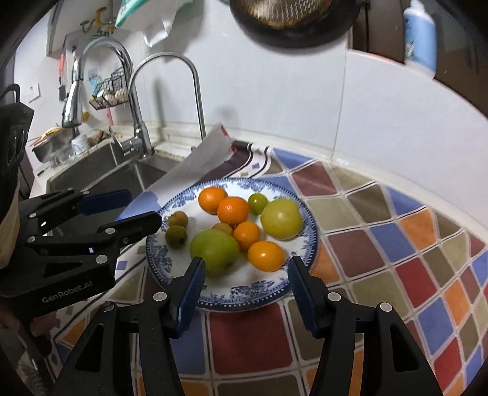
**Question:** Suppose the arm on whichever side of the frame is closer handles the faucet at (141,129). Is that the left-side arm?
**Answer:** Yes.

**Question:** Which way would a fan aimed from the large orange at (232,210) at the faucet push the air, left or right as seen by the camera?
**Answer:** Left.

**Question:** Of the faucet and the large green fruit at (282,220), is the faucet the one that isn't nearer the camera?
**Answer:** Yes.

